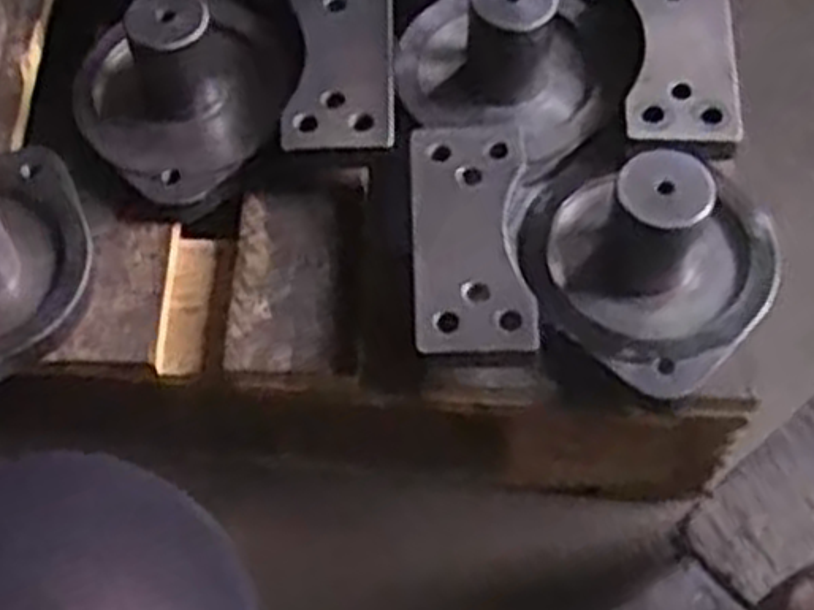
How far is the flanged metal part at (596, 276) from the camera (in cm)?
65.8
